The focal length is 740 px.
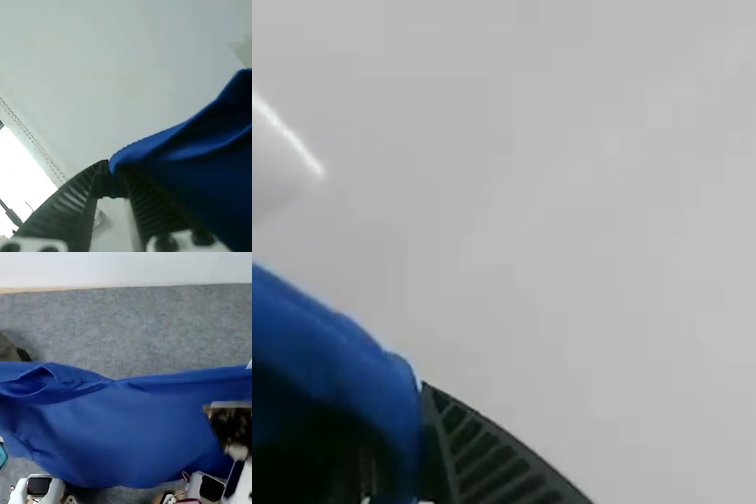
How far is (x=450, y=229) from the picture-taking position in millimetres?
675

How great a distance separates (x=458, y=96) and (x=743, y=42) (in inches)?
8.98

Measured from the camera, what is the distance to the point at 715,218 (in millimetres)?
621

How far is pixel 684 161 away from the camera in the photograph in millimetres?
622

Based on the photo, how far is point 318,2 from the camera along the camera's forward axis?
1.773 feet

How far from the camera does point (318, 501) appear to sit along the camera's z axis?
9.8cm

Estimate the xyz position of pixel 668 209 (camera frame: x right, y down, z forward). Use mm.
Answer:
(137, -36, 629)

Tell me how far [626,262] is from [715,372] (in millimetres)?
118

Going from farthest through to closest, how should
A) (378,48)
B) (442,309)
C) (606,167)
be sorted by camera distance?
(442,309)
(606,167)
(378,48)

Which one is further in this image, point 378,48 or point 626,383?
point 626,383

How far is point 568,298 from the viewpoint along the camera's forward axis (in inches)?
25.90

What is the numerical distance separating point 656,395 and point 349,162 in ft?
1.094

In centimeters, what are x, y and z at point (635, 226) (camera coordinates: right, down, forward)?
(11.2, -2.2, 63.8)

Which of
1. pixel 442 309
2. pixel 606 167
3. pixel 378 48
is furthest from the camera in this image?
pixel 442 309

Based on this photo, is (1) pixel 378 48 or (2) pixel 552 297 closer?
(1) pixel 378 48

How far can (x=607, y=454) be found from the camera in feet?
2.159

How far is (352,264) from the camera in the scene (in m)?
0.688

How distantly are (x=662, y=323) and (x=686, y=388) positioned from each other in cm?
5.9

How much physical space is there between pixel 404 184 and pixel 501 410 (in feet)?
0.744

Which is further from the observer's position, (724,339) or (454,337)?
(454,337)

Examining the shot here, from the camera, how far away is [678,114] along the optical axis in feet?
2.028

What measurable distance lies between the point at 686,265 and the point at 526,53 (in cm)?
22.1

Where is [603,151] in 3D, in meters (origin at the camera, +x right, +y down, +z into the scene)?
(0.084, -0.086, 0.638)
